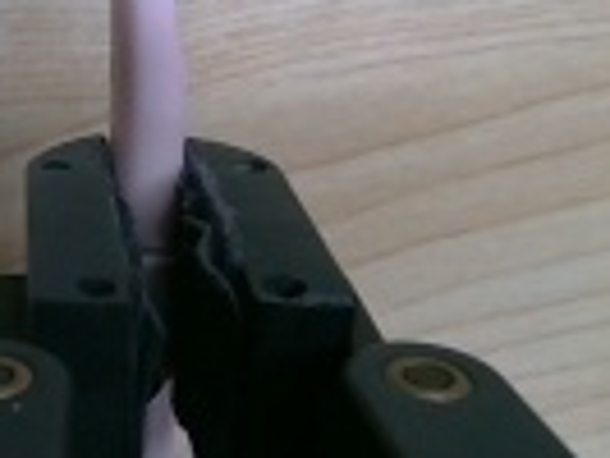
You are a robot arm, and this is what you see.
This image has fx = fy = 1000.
The camera depth at the point at (295, 290) is 8.4 centimetres.
The range from the camera to the point at (305, 20) is 13.7 centimetres.
As the crow flies, the point at (305, 20) to the point at (520, 235) is 4.6 centimetres.
Between the point at (607, 194) and the point at (405, 66), the distance is 3.8 centimetres.
The camera depth at the point at (405, 66) is 14.5 centimetres.
The Euclidean distance from the point at (126, 57) to the point at (364, 400) measures 4.3 centimetres.
The camera's distance to the point at (607, 194) comes out to 16.1 centimetres.
The point at (126, 57) sits 9.7 centimetres from the camera.
